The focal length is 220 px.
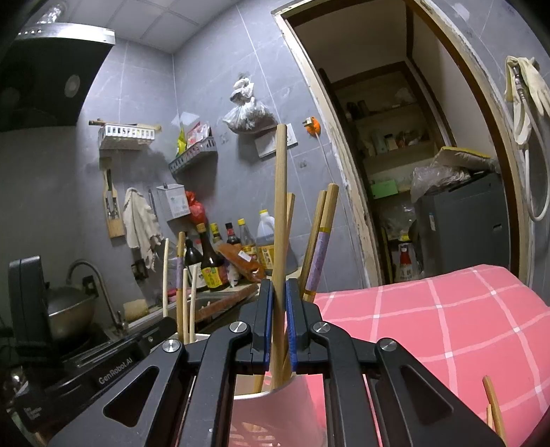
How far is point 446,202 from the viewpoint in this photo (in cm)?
81.7

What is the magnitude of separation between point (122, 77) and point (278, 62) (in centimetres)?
85.2

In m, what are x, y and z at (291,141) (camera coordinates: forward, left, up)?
(0.791, -0.062, 0.316)

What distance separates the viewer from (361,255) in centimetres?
73.5

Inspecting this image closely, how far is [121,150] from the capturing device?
2.472 ft

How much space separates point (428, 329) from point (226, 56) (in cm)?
130.8

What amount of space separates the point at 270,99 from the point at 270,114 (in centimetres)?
9.3

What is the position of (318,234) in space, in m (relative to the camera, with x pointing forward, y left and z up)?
(0.127, -0.026, -0.007)

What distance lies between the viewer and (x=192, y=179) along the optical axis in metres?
1.066

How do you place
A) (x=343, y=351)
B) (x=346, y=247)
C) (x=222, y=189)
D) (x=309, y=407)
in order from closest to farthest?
(x=343, y=351) < (x=309, y=407) < (x=346, y=247) < (x=222, y=189)

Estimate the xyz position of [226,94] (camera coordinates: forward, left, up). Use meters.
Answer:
(0.898, 0.233, 0.631)

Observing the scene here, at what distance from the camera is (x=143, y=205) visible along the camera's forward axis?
2.610 ft

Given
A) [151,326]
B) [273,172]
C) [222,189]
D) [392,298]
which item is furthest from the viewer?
[222,189]

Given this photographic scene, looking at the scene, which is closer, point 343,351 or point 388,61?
point 343,351

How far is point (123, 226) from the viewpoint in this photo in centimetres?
71.4

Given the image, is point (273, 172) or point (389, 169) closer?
point (273, 172)

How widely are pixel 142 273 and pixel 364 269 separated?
855 millimetres

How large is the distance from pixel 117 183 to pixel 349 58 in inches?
85.28

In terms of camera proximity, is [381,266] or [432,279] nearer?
[432,279]

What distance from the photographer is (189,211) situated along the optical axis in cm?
96.7

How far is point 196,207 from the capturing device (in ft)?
3.249

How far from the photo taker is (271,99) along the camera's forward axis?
31.47 inches

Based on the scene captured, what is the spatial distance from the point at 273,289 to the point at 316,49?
2.096m
